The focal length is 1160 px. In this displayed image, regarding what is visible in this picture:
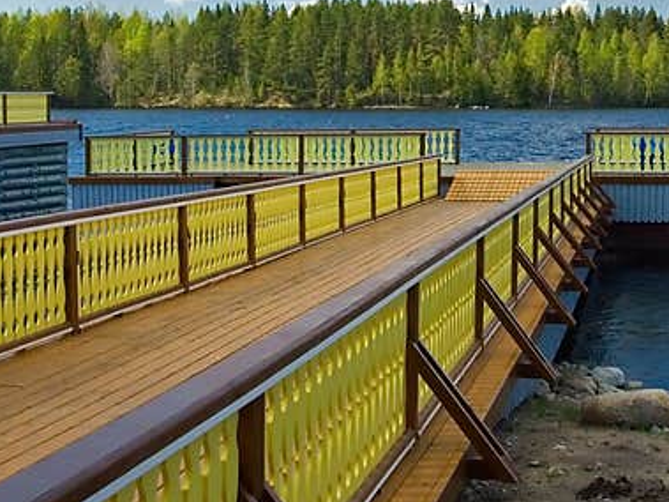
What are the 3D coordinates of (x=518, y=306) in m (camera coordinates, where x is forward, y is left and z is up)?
(12.00, -1.90, -0.57)

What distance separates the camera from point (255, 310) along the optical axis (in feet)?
34.7

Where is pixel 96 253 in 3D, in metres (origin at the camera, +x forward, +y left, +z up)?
(10.41, 2.05, -0.01)

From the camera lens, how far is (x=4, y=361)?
879 cm

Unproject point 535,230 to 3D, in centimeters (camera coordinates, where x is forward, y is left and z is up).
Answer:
(1379, -241, 24)

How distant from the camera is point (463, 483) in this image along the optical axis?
7.17 meters

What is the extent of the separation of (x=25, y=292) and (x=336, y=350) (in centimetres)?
500

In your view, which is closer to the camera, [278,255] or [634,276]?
[278,255]

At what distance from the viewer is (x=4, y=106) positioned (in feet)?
88.4

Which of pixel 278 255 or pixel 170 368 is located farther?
pixel 278 255

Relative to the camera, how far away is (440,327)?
7.72 m

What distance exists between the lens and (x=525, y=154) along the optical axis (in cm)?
5848

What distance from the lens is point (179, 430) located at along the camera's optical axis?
3.10m

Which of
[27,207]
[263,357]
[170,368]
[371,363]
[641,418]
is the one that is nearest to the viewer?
[263,357]

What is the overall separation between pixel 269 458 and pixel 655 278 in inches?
764

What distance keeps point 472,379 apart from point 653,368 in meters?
6.98

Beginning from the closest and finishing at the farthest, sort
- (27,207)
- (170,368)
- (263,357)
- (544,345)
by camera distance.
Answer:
(263,357)
(170,368)
(544,345)
(27,207)

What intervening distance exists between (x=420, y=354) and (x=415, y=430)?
1.48 ft

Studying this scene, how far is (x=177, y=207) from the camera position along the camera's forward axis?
11781 mm

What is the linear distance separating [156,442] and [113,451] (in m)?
0.20

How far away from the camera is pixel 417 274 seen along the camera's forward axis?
5.98 metres

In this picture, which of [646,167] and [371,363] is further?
[646,167]

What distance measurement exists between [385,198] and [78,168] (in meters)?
11.6
